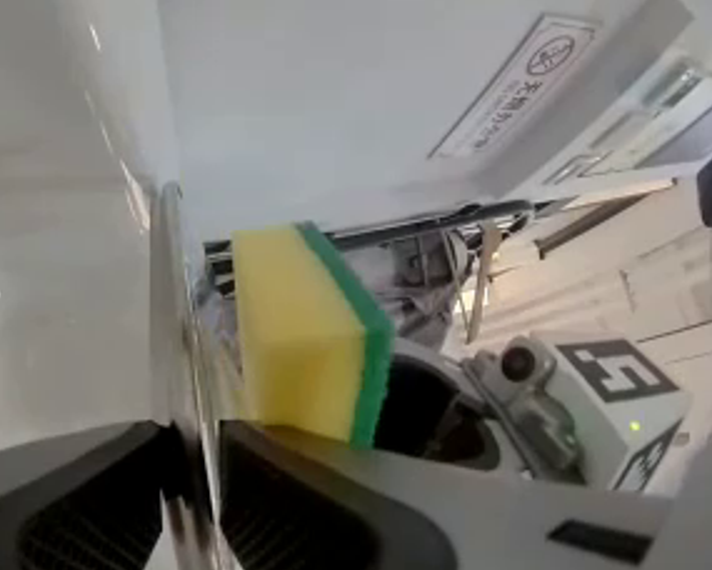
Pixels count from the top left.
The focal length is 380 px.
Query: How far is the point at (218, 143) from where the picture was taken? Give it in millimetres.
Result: 338 mm
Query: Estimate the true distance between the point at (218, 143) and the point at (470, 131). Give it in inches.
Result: 14.1 in
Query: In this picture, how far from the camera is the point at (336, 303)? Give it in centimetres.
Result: 8.7 cm
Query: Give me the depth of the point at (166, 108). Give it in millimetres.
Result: 247 mm
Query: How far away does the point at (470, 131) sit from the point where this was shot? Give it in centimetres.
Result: 53.0 cm
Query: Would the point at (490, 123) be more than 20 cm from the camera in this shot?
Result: Yes
